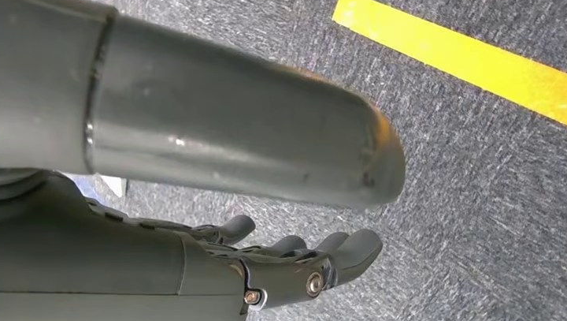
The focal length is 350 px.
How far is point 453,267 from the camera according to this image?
1.585 feet

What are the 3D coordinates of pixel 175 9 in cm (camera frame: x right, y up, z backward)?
(-21.7, 30.4, -71.0)

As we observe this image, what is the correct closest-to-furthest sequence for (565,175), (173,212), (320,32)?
(565,175) → (320,32) → (173,212)

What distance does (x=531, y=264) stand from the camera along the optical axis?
41.8 centimetres

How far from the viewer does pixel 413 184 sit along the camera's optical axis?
19.31 inches

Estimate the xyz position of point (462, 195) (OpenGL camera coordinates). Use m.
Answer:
(0.232, -0.045, -0.451)

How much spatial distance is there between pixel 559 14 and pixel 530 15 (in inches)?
0.97

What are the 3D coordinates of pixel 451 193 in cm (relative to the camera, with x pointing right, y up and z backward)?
(22.2, -4.4, -46.0)

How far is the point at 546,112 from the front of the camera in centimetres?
37.3

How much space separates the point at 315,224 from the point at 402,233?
155mm

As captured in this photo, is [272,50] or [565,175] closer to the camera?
[565,175]

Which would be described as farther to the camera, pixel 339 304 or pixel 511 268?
pixel 339 304

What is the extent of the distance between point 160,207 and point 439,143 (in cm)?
72.8

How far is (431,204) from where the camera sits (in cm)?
48.2

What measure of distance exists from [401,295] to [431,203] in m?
0.168

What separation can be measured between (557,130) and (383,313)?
376 millimetres

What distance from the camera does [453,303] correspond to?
1.627ft

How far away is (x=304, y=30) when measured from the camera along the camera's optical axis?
537 mm

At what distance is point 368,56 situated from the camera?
0.485 m

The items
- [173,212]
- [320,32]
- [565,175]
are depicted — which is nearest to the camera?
[565,175]

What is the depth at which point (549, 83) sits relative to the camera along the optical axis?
0.366 meters

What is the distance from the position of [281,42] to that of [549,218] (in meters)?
0.435
